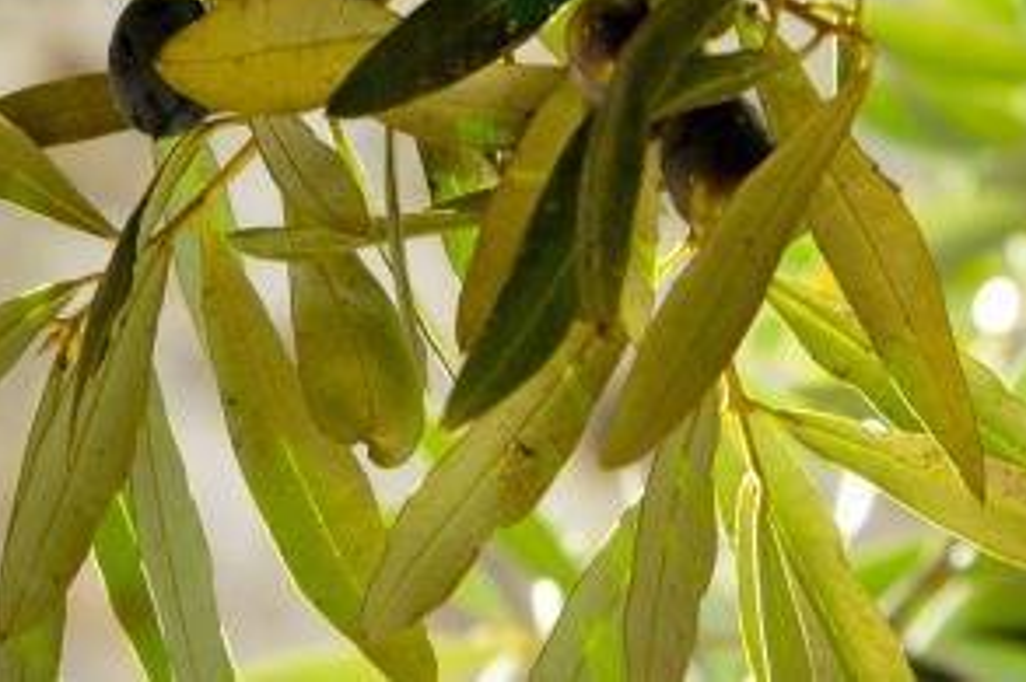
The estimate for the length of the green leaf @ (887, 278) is 2.2 in.
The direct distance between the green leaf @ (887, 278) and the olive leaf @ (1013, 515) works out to 1.8 in.
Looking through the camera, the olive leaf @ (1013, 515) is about 22.9 in away.
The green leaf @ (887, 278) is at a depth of 21.7 in.
